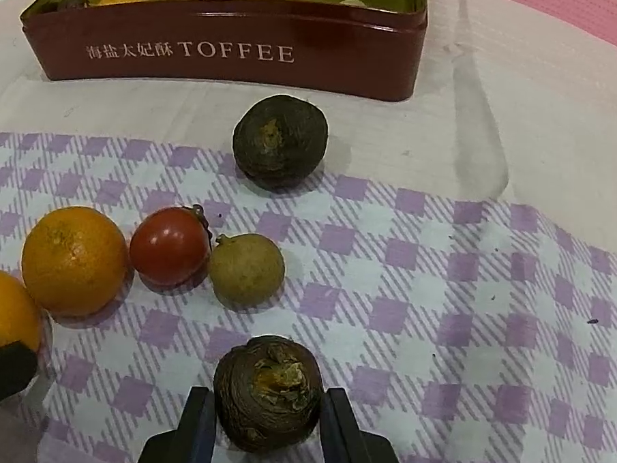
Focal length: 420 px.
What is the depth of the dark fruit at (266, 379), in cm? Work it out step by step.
Physical span ≈ 3.4 cm
Edge pixels: (260, 337), (278, 449)
Apparent span = √((278 - 260)² + (449 - 337)²) = 113 px
Distance from the camera = focal length · physical span / apparent span = 420 · 3.4 / 113 = 12.6 cm
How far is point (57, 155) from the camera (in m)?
0.20
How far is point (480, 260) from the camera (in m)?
0.15
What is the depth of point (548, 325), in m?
0.13
